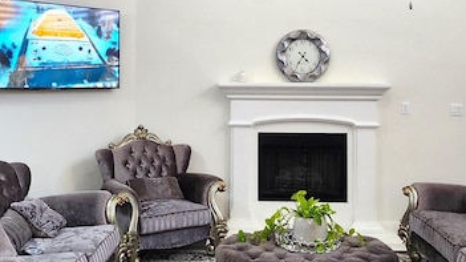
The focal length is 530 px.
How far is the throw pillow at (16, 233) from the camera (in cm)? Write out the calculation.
Edge pixels: (7, 210), (26, 244)
Real size: about 26.2 cm
Size in the image = sqrt((26 - 7)^2 + (244 - 210)^2) = 39 px
Depth = focal length * real size / size in the image = 530 * 26.2 / 39 = 356.1 cm
